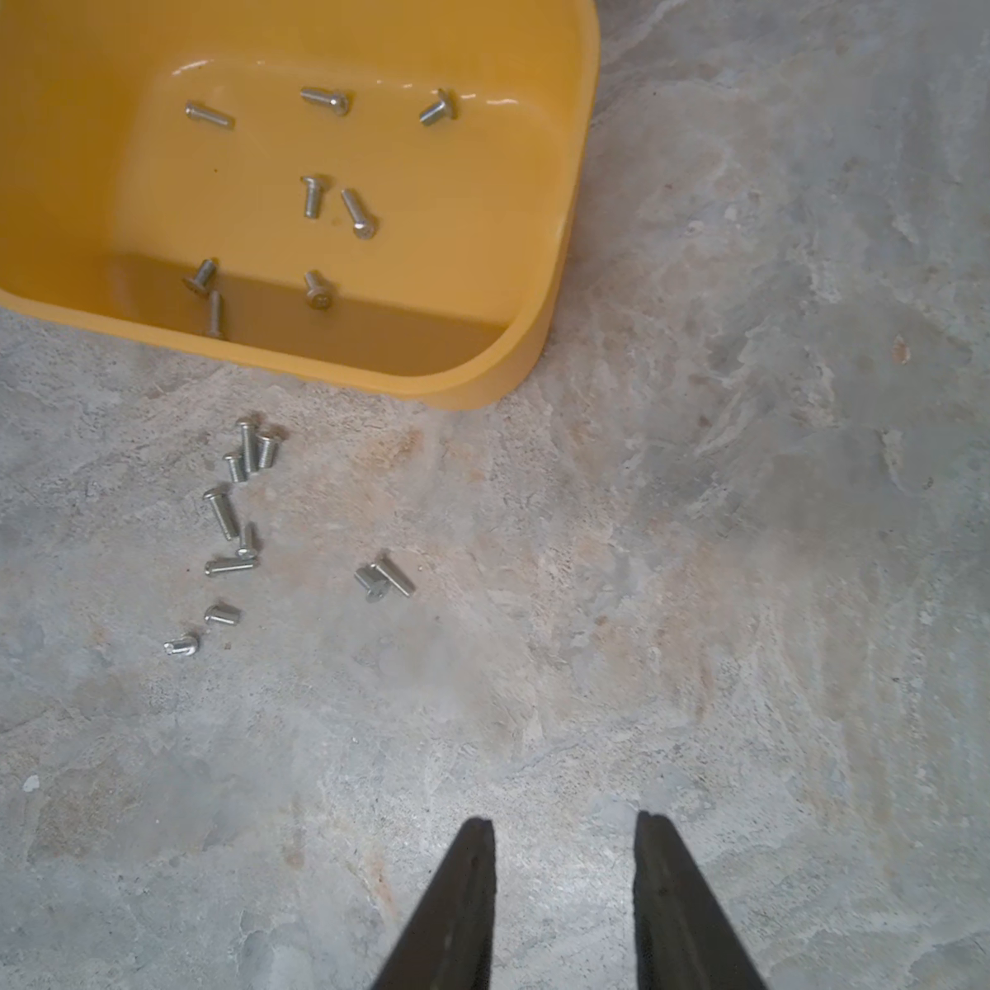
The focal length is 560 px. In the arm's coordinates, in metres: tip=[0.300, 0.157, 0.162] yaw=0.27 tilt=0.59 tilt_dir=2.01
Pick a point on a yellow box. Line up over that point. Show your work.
Yellow box: pixel (101, 190)
Where the gripper would land: (606, 691)
Offset right in the picture ≈ -0.242 m
Offset up in the picture ≈ 0.220 m
Picture right, in the arm's axes = (cos(yaw), sin(yaw)) = (cos(0.27), sin(0.27)) = (0.964, 0.267)
Picture up, in the arm's axes = (-sin(yaw), cos(yaw)) = (-0.267, 0.964)
Move = offset right × picture right + offset up × picture up = -0.242 × (0.964, 0.267) + 0.220 × (-0.267, 0.964) = (-0.292, 0.147) m
New position = tip + move = (0.300, 0.157) + (-0.292, 0.147) = (0.008, 0.304) m
Distance to move = √((-0.292)² + 0.147²) = 0.327 m
Lined up before the move (within 0.02 m)? 0.327 ≥ 0.02, so no
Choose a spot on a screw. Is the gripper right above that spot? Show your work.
Screw: pixel (365, 224)
Where the gripper would land: (606, 691)
Offset right in the picture ≈ -0.111 m
Offset up in the picture ≈ 0.199 m
Picture right, in the arm's axes = (cos(yaw), sin(yaw)) = (cos(0.27), sin(0.27)) = (0.964, 0.267)
Picture up, in the arm's axes = (-sin(yaw), cos(yaw)) = (-0.267, 0.964)
Move = offset right × picture right + offset up × picture up = -0.111 × (0.964, 0.267) + 0.199 × (-0.267, 0.964) = (-0.160, 0.162) m
New position = tip + move = (0.300, 0.157) + (-0.160, 0.162) = (0.140, 0.319) m
Distance to move = √((-0.160)² + 0.162²) = 0.228 m
Lined up (within 0.02 m)? 0.228 ≥ 0.02, so no
